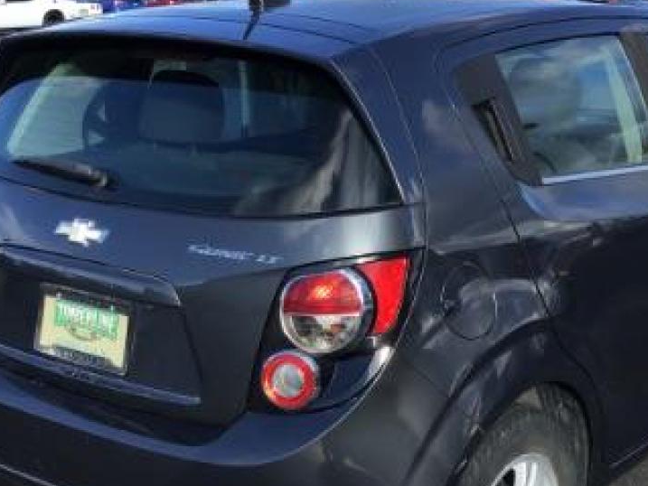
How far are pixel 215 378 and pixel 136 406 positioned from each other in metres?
0.26

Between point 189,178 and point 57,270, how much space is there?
0.40 m

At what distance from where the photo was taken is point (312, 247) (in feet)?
8.70

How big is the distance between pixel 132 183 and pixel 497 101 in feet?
3.10

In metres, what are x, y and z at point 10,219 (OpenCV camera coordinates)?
(-0.80, -0.06, 3.12)

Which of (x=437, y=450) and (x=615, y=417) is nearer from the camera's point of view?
(x=437, y=450)

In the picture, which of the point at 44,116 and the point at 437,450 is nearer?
the point at 437,450

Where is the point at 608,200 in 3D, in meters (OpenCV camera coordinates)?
(0.79, -0.12, 3.28)

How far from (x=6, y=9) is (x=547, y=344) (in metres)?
39.1

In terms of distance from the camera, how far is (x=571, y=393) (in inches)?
123

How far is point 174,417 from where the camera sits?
2.80m

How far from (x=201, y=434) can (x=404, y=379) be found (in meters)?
0.49

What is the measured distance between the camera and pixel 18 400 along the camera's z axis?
3.06 meters

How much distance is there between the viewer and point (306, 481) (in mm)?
2617

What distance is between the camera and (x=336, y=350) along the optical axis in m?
2.65

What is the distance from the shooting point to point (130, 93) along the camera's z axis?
3.18m

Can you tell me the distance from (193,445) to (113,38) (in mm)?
1152

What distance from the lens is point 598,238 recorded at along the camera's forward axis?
3178 millimetres

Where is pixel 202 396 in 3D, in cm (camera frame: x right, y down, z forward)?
(-28, 35, 275)

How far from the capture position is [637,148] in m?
3.56
